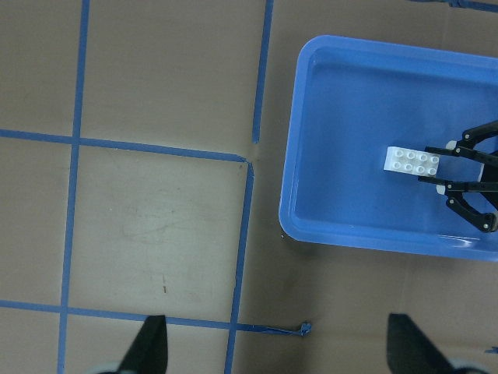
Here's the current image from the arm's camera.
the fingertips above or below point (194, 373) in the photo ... above
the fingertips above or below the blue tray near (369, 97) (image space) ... below
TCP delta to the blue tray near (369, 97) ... 14.9 centimeters to the right / 14.7 centimeters up / 34.9 centimeters forward
